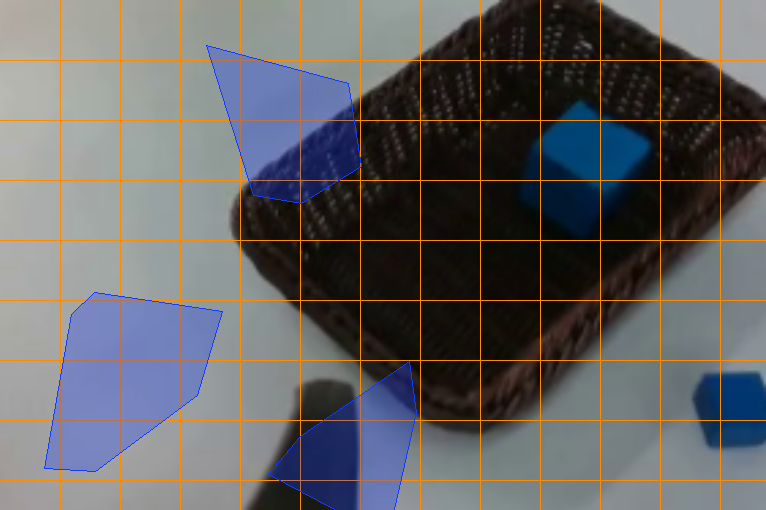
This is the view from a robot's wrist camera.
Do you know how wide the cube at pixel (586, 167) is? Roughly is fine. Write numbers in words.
Six centimetres
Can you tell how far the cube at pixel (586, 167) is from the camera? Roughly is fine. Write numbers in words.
Fifty-five centimetres
